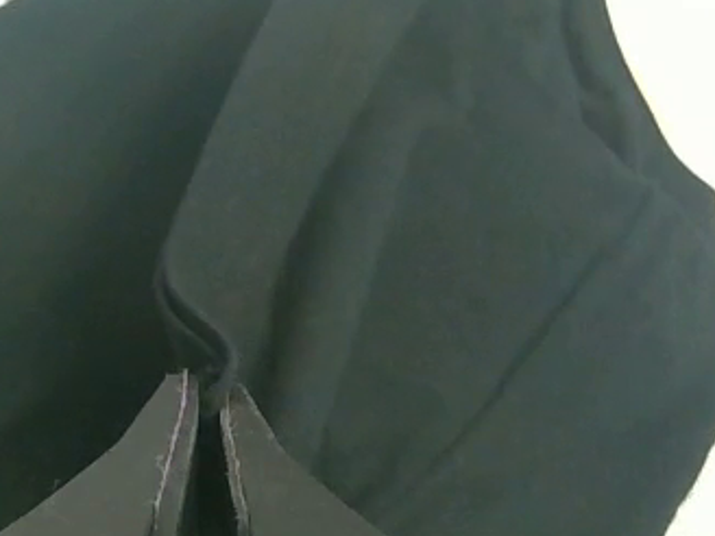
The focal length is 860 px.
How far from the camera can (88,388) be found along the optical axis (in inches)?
7.61

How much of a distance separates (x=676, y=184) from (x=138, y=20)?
0.846 ft

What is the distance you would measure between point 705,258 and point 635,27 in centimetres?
10.5

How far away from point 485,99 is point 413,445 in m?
0.125

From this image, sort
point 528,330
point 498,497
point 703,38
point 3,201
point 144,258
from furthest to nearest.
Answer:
point 703,38, point 528,330, point 498,497, point 144,258, point 3,201

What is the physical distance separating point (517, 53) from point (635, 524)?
0.177 meters

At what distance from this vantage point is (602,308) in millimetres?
328

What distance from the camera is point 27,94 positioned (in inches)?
7.59

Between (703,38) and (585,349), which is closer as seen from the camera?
(585,349)

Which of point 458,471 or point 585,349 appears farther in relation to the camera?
point 585,349

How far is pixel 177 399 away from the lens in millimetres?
125

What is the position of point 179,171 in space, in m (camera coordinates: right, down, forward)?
(-0.046, -0.025, 0.218)

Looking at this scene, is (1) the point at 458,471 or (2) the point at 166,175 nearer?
(2) the point at 166,175

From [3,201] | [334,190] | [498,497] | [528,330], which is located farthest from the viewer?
[528,330]

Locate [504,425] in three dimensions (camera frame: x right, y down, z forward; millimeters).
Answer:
(46, 51, 282)

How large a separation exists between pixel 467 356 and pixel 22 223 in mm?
147

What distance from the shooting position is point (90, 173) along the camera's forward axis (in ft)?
0.662

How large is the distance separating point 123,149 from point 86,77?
2.0 cm

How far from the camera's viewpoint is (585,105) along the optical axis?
34.9cm

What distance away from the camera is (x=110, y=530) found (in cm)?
8.1

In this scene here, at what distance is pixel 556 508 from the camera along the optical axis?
0.989ft

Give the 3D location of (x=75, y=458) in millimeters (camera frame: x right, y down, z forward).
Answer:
(-65, 44, 188)

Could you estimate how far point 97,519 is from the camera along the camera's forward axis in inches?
3.30
